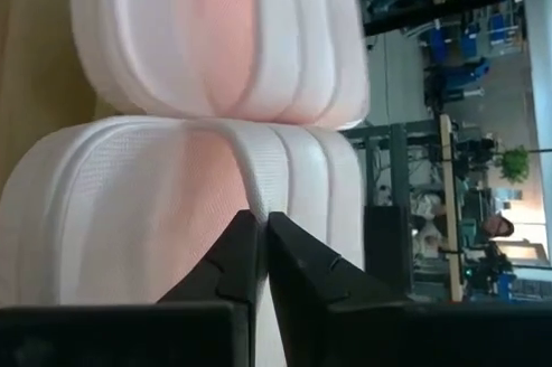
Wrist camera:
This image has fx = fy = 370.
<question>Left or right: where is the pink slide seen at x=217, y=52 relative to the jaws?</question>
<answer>Left.</answer>
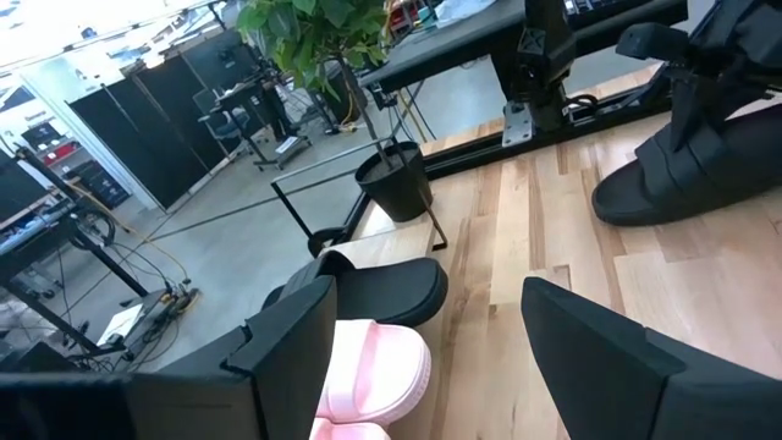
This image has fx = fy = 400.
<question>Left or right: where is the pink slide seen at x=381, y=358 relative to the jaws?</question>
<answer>Left.</answer>
